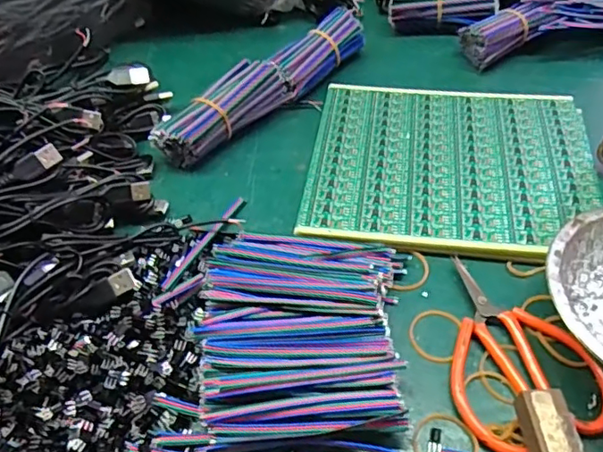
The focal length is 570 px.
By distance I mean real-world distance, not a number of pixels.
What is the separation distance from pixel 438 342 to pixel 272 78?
0.242m

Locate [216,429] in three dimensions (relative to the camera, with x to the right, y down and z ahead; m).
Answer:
(-0.042, 0.101, 0.286)

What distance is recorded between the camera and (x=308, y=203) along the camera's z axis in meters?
0.386

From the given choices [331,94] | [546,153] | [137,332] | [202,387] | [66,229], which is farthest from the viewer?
[331,94]

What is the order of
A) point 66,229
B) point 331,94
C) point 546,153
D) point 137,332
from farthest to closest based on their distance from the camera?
point 331,94 → point 546,153 → point 66,229 → point 137,332

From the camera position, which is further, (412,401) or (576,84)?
(576,84)

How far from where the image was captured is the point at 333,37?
48.1 cm

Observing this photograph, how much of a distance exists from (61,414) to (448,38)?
0.439 meters

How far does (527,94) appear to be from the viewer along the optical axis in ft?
1.484

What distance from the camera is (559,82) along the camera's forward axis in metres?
0.471

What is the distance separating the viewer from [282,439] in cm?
28.4

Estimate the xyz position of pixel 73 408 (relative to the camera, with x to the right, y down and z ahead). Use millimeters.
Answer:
(-114, 92, 290)

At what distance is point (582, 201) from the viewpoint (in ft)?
1.205

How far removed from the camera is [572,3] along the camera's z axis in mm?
491

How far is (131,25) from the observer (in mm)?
559

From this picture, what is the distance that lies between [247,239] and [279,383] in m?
0.105

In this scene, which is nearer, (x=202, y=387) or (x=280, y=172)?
(x=202, y=387)

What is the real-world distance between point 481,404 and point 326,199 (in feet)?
0.529

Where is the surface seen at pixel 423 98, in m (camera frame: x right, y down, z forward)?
(0.099, -0.103, 0.453)

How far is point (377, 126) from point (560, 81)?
17.1cm

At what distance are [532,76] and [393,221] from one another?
0.709 feet

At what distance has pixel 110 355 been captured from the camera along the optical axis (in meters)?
0.307

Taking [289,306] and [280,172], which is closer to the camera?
[289,306]
